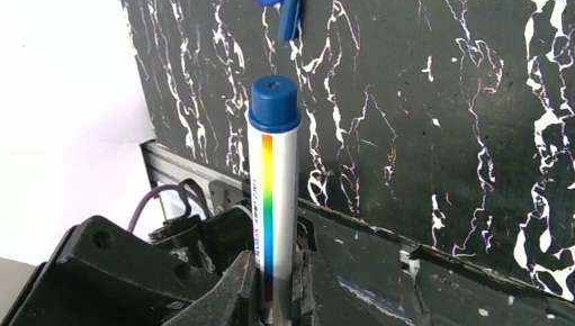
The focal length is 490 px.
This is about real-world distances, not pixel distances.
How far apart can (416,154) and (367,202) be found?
0.241 feet

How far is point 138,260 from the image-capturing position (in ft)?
0.615

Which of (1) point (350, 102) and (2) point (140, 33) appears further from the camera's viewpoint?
(2) point (140, 33)

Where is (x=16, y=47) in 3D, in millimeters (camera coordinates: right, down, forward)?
(-345, -146, 645)

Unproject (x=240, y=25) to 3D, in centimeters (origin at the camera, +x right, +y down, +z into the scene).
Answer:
(-4.3, -12.8, 47.0)

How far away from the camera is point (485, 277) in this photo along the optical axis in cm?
32.6

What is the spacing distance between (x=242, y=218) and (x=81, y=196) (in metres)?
0.330

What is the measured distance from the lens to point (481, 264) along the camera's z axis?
323 mm

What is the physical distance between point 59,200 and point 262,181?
0.693m

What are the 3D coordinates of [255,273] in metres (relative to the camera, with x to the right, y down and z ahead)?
(-0.008, 0.029, 0.127)

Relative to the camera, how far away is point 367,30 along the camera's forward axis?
0.345m

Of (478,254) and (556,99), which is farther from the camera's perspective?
(478,254)

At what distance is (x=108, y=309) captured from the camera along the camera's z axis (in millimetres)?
185

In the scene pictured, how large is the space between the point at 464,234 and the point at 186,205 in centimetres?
29.3

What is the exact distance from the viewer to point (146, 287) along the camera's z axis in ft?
0.593

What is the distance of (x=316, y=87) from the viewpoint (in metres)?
0.408

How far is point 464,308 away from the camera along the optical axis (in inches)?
13.81

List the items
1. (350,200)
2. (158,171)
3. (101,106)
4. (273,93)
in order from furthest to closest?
(158,171) > (101,106) > (350,200) > (273,93)

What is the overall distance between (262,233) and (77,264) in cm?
9.3

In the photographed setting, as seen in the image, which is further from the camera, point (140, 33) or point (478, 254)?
point (140, 33)

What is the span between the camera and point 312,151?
0.439m

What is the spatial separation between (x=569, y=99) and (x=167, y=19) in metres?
0.464

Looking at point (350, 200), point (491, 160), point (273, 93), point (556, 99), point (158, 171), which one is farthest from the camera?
point (158, 171)
